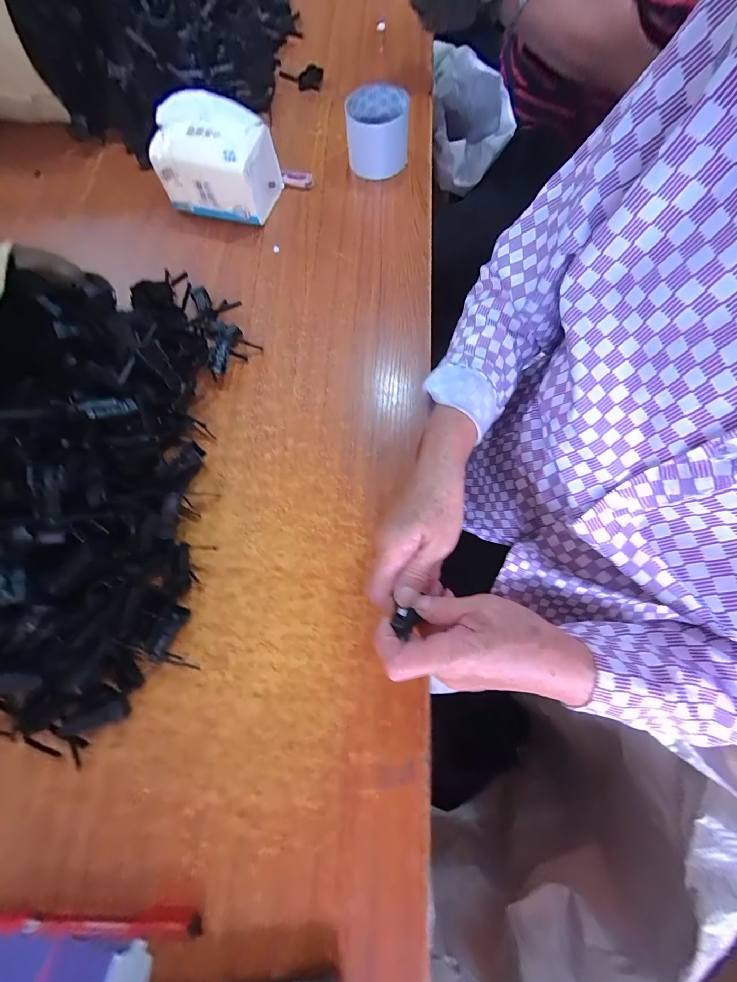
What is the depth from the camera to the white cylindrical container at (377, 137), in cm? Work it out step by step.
Opposite edges: (377, 82), (377, 181)
Physical size parallel to the image plane ≈ 13.8 cm
Size in pixels = 181 − 82 = 99 px
Focal length ≈ 340 px
Depth = focal length × physical size / size in pixels = 340 × 13.8 / 99 = 47.4 cm
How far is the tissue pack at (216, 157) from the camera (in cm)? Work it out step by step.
Opposite edges: (216, 94), (216, 219)
Physical size parallel to the image plane ≈ 16.5 cm
Size in pixels = 219 − 94 = 125 px
Depth = focal length × physical size / size in pixels = 340 × 16.5 / 125 = 44.9 cm
